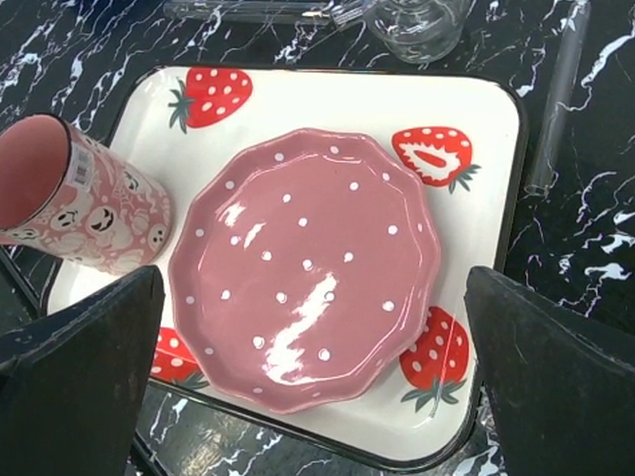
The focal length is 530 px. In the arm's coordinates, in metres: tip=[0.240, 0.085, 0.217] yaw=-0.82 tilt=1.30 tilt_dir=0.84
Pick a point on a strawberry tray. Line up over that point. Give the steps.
Strawberry tray: at (287, 103)
Where the gripper would land: (419, 365)
Gap right in the picture ≈ -0.090 m
Gap up in the picture ≈ 0.211 m
Picture right, in the arm's axes = (cos(yaw), sin(yaw)) = (cos(-0.82), sin(-0.82)) = (0.682, -0.731)
Picture up, in the arm's axes = (-sin(yaw), cos(yaw)) = (0.731, 0.682)
Move = gap right × picture right + gap up × picture up = -0.090 × (0.682, -0.731) + 0.211 × (0.731, 0.682) = (0.093, 0.210) m
Target = tip + move = (0.240, 0.085) + (0.093, 0.210) = (0.333, 0.295) m
Length of the move = √(0.093² + 0.210²) = 0.230 m
Lined up already (within 0.02 m)? 0.230 ≥ 0.02, so no
